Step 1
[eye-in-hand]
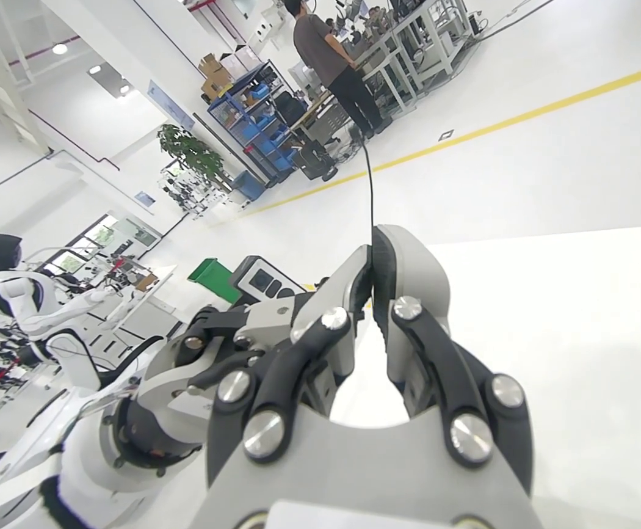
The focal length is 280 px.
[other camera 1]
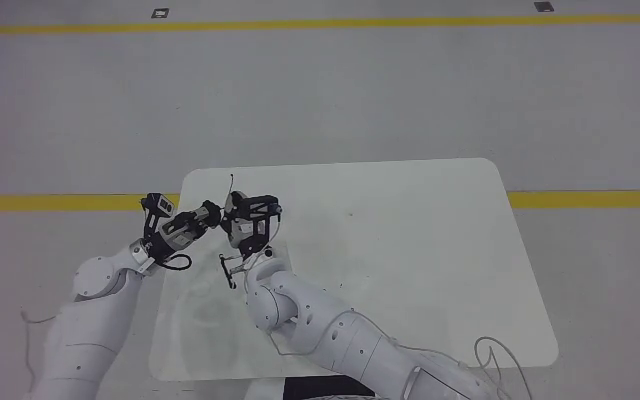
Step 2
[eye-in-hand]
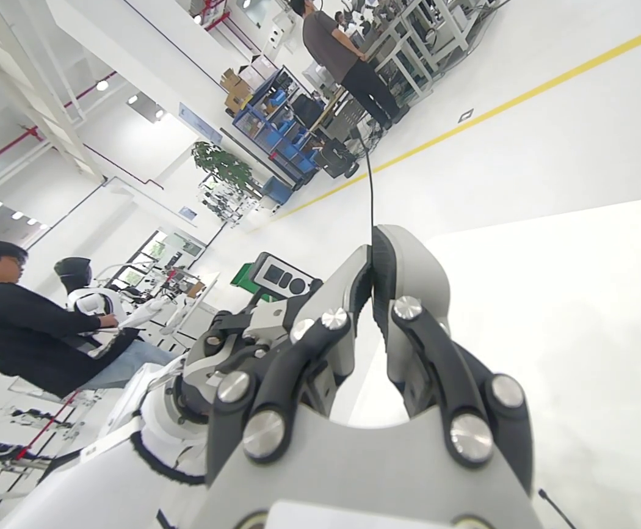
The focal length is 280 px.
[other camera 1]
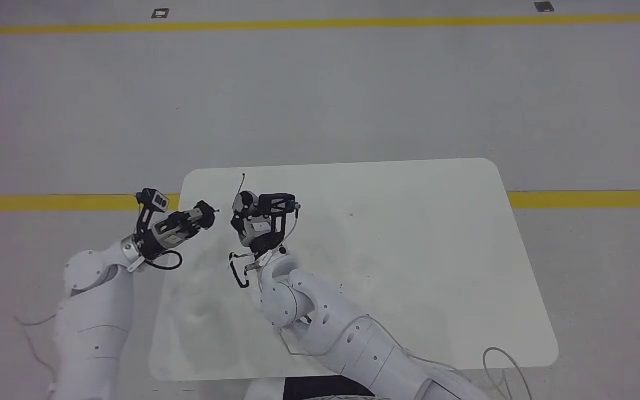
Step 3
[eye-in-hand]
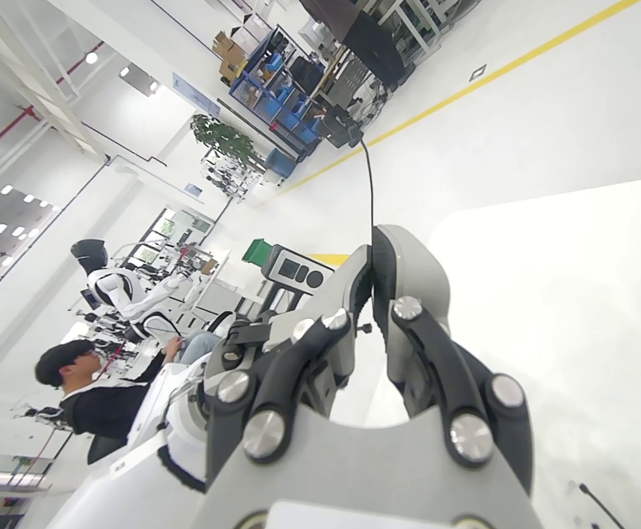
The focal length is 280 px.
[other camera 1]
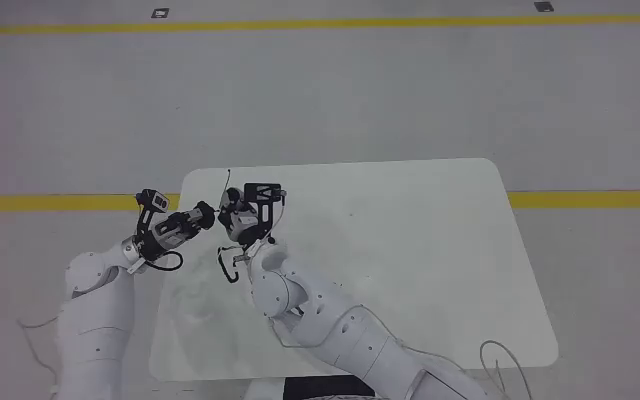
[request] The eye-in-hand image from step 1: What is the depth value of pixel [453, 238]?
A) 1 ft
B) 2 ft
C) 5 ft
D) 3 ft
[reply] C
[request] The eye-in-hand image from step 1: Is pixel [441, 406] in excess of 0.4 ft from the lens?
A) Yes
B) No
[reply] B
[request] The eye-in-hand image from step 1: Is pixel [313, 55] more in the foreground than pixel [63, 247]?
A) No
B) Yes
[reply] B
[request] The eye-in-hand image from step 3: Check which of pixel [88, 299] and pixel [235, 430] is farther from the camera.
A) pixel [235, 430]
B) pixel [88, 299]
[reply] B
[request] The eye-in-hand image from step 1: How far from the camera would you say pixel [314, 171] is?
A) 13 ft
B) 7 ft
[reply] A
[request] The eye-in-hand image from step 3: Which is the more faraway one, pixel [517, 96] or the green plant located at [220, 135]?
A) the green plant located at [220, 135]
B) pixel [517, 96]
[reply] A
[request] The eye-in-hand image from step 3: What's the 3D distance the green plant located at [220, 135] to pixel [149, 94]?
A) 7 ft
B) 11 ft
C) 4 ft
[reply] A
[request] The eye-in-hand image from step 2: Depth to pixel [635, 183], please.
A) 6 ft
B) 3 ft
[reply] B
